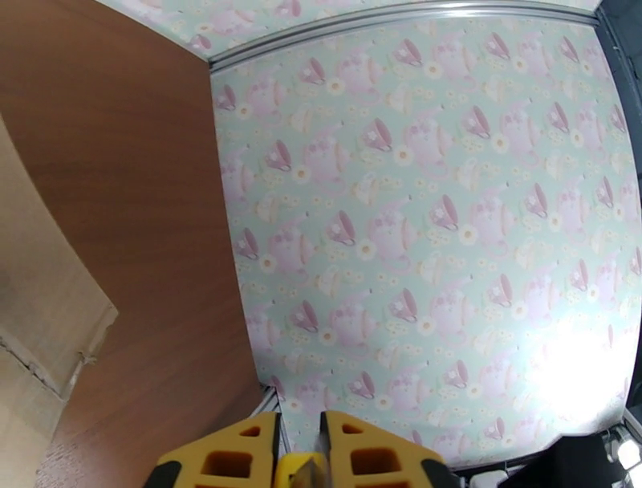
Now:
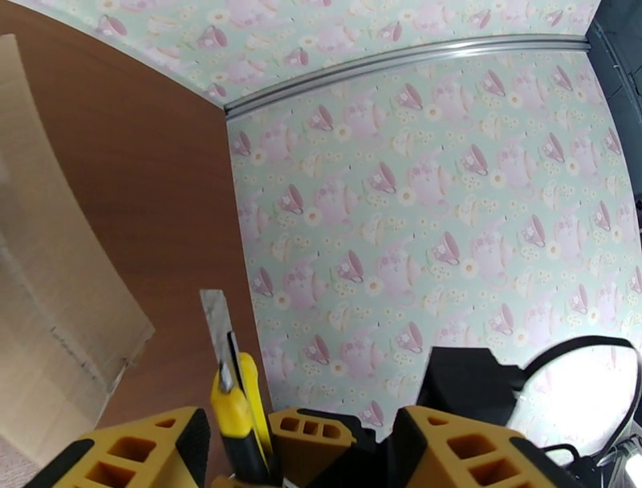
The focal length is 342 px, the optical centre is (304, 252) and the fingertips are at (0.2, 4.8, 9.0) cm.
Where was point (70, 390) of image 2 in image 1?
[14, 399]
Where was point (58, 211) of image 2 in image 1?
out of view
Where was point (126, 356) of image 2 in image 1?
[82, 350]
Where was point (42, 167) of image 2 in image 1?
out of view
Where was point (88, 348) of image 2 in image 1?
[33, 345]
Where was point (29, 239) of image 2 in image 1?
out of view
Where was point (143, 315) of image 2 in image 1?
[103, 295]
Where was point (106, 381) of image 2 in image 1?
[58, 384]
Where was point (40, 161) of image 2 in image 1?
out of view
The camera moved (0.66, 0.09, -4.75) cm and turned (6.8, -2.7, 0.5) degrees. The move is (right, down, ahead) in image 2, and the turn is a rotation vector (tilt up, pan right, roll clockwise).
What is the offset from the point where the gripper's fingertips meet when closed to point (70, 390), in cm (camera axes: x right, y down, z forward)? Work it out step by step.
In image 1: (14, 399)
Lens distortion: too large to triangulate
Depth by eye ≈ 13.1 cm
Right of the camera ≈ -12.2 cm
Down from the camera ≈ 7.1 cm
From the fingertips = (right, down, depth) - fingertips = (-12.2, 7.1, 13.1) - (0.2, 4.8, 9.0) = (-12.4, 2.3, 4.1) cm
If I closed now, would that point be between the fingertips? no
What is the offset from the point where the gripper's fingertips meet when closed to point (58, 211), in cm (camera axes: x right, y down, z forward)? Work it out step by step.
In image 1: out of view, so can't triangulate
Depth by eye ≈ 15.5 cm
Right of the camera ≈ -14.3 cm
Down from the camera ≈ -2.4 cm
From the fingertips = (right, down, depth) - fingertips = (-14.3, -2.4, 15.5) - (0.2, 4.8, 9.0) = (-14.5, -7.2, 6.5) cm
If I closed now, would that point be between the fingertips? no
